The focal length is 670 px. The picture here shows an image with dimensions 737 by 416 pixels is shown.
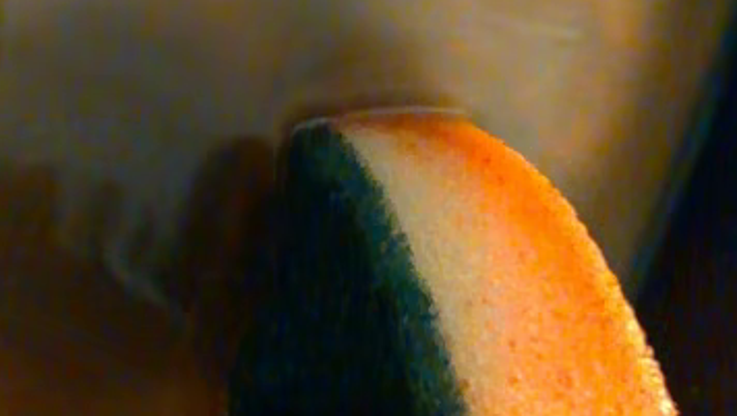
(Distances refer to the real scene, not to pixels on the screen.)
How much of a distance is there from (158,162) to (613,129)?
0.09m

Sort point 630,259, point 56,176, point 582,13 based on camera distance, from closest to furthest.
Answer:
point 56,176
point 582,13
point 630,259

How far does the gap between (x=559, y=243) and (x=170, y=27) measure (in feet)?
0.16

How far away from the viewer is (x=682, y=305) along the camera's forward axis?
0.14 meters

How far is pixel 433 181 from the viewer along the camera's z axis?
7.7 cm

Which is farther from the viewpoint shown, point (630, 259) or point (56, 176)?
point (630, 259)

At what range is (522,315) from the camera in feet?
0.23

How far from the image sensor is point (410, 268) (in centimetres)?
7.0

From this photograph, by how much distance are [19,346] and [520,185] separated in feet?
0.20

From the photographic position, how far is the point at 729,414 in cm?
12.8

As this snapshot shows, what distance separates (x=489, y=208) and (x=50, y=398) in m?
0.05

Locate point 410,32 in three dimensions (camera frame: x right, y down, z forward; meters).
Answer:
(0.005, -0.023, 0.091)

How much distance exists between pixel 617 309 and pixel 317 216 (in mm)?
34

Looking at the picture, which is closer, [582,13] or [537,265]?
[537,265]

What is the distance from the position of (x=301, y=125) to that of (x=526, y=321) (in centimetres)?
3.5

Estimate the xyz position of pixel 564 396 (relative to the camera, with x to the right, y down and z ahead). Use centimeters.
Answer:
(1.9, 1.9, 7.0)

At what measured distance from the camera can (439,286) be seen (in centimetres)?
7.0

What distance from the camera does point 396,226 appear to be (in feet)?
0.24

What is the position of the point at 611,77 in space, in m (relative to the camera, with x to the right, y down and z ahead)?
(0.041, -0.022, 0.123)

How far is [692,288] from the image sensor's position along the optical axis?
0.14m

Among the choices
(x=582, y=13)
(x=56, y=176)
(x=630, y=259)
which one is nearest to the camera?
(x=56, y=176)

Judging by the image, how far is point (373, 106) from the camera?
0.09 metres

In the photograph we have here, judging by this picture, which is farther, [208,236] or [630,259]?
[630,259]
